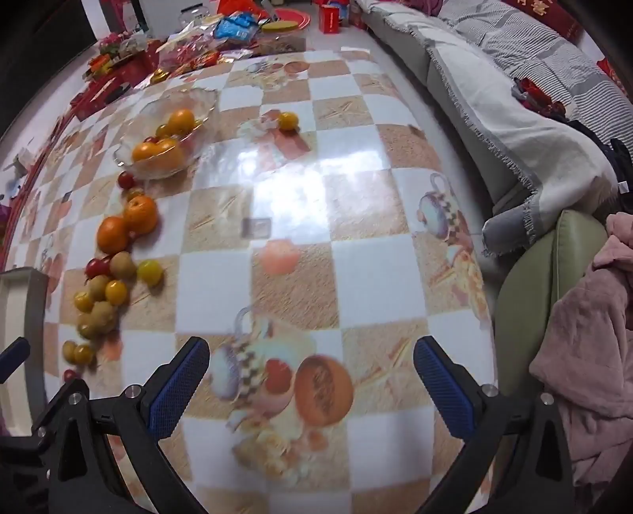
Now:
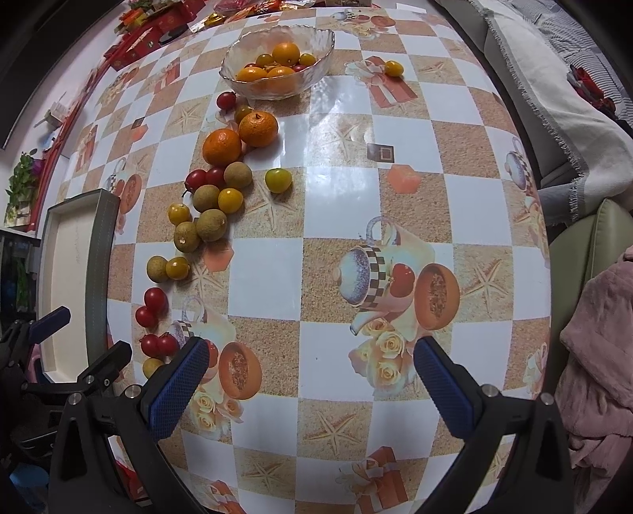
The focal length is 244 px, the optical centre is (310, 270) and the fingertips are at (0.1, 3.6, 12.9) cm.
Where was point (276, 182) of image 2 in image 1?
[146, 276]
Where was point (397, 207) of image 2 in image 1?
[270, 293]
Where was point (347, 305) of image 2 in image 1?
[221, 402]
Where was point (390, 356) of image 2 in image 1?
[274, 454]
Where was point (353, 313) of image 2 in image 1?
[228, 410]
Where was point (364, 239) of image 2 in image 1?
[233, 334]
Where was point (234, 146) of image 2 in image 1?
[119, 235]
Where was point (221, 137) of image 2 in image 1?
[109, 226]
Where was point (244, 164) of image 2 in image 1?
[128, 253]
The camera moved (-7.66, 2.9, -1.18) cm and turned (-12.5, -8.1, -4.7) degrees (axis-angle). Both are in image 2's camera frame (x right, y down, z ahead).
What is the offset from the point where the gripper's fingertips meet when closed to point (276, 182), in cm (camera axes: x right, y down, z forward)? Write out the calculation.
Match in image 1: (146, 276)
Lens distortion: too large to triangulate
Depth: about 19.0 cm
Right of the camera: about -2.8 cm
Down from the camera: about -7.2 cm
From the fingertips = (right, down, depth) - fingertips = (-2.8, -7.2, 19.0) - (0.1, 3.6, 12.9) = (-2.9, -10.8, 6.1) cm
Between the fingers? no
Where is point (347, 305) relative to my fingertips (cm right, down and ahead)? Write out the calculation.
Match in image 1: (221, 402)
Lens distortion: too large to triangulate
Depth: about 18.7 cm
Right of the camera = (x - centre x) * depth / focal length = (347 - 310) * 18.7 / 244 = 2.8 cm
Down from the camera = (y - centre y) * depth / focal length = (305 - 270) * 18.7 / 244 = 2.7 cm
From the fingertips = (right, down, depth) - fingertips = (2.8, 2.7, 18.7) - (0.1, 3.6, 12.9) = (2.7, -0.9, 5.8) cm
Between the fingers? no
